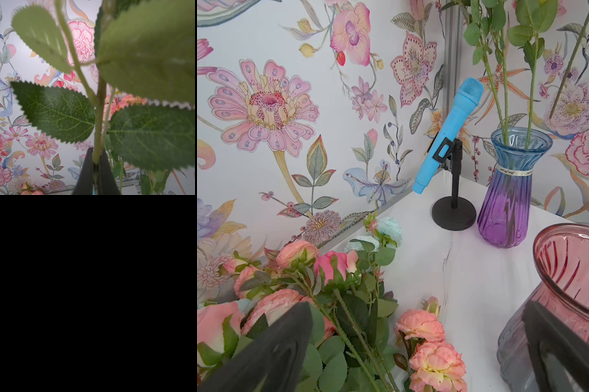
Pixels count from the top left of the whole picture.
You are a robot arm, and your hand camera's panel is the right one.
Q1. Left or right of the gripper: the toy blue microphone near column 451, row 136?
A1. right

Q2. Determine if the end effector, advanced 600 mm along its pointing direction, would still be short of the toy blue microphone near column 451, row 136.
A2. no

